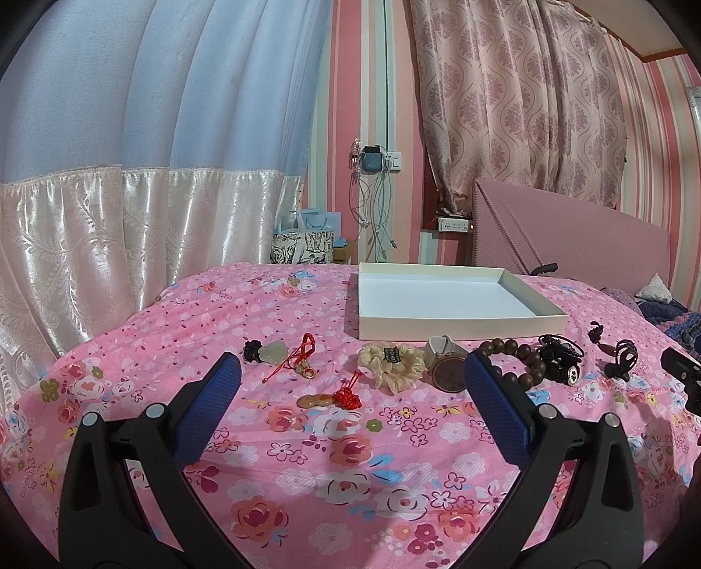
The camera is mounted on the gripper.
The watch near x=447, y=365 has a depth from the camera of 9.4 inches.
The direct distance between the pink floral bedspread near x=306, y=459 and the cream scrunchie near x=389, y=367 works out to 5.0 inches.
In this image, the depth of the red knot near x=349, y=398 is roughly 8.8 inches.
